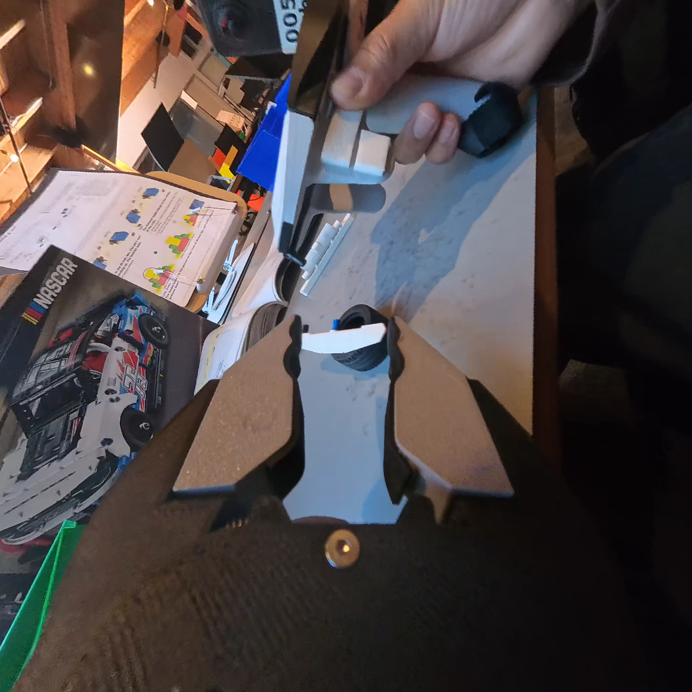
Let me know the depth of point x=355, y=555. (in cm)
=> 5.0 cm
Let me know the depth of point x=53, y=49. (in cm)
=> 392.4 cm
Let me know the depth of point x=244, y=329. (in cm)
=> 33.8 cm
